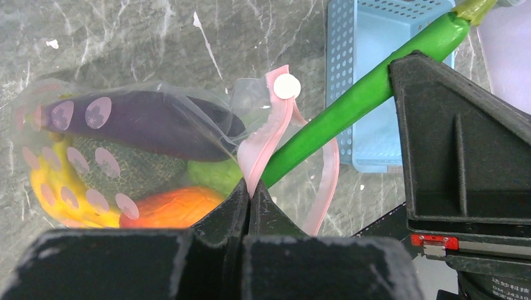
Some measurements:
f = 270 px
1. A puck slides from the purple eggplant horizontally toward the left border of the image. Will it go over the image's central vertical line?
no
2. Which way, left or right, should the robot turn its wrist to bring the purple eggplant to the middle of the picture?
left
